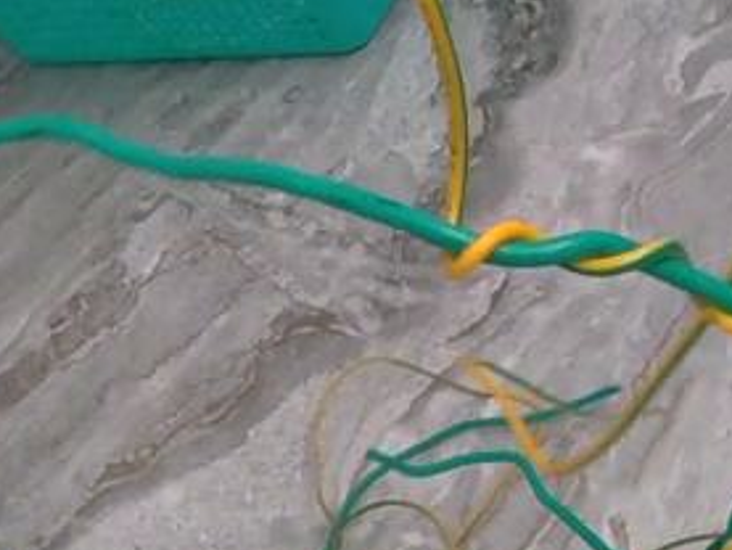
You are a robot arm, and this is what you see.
Can you tell how far the spot at pixel <688, 202> is from the camera?
(A) 898mm (B) 207mm (C) 431mm
Answer: C
If I'm looking through this camera, how far away is the spot at pixel <709, 138>?
(A) 941mm (B) 452mm (C) 217mm
Answer: B
Give the depth of the spot at pixel <154, 99> relative to the camera.
(A) 635mm (B) 292mm
Answer: A
the spot at pixel <59, 424> or the spot at pixel <474, 453> nearer to camera
(A) the spot at pixel <59, 424> (B) the spot at pixel <474, 453>
Answer: B
At what distance from the camera does the spot at pixel <709, 236> appear?
(A) 195mm (B) 43mm (C) 92mm (D) 415mm
Answer: D
